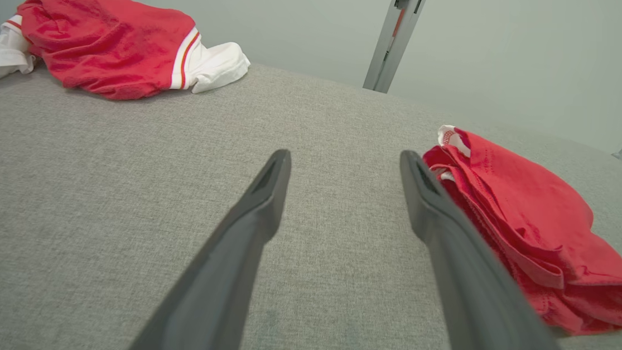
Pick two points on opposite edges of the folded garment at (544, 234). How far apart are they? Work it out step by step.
Real size ≈ 18.6 cm
Endpoints: (467, 131), (615, 329)
Size in pixels = √((615 - 467)² + (329 - 131)²) = 247 px
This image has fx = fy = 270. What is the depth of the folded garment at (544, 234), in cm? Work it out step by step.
Distance = focal length · real size / size in pixels = 270 · 18.6 / 247 = 20.3 cm
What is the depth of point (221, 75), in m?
0.32
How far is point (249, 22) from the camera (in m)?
0.65
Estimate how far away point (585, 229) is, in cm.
18.9
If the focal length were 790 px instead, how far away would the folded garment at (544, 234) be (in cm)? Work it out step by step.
Distance = focal length · real size / size in pixels = 790 · 18.6 / 247 = 59.5 cm
